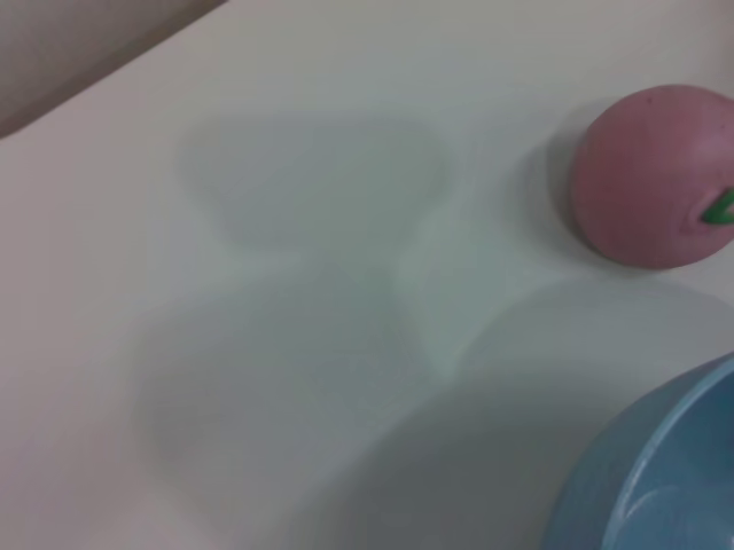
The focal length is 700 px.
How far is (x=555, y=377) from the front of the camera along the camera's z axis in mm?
256

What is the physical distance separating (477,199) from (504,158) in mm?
20

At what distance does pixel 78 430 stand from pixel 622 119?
0.22 metres

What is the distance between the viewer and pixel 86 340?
0.26 meters

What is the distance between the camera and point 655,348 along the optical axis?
0.26 meters

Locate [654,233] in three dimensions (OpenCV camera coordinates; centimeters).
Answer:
(10.0, -1.5, 23.8)

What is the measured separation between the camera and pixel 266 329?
261 millimetres

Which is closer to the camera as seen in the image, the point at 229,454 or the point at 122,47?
the point at 229,454

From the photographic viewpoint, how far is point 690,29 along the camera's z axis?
29.0cm

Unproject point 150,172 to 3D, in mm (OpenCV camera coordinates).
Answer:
(-82, -42, 277)

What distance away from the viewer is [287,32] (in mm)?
290

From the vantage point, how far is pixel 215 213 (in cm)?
27.2

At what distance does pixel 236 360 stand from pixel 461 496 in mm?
94

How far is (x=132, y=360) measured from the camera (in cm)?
25.9

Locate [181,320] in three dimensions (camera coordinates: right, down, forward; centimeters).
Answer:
(-6.7, 1.6, 26.3)

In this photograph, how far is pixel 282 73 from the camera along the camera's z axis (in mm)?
286

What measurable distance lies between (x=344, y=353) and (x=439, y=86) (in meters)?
0.12

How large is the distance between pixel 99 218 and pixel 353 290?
103mm

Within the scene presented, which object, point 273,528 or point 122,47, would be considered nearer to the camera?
point 273,528

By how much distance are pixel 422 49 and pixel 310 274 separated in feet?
0.34

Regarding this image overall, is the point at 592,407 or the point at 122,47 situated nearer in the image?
the point at 592,407
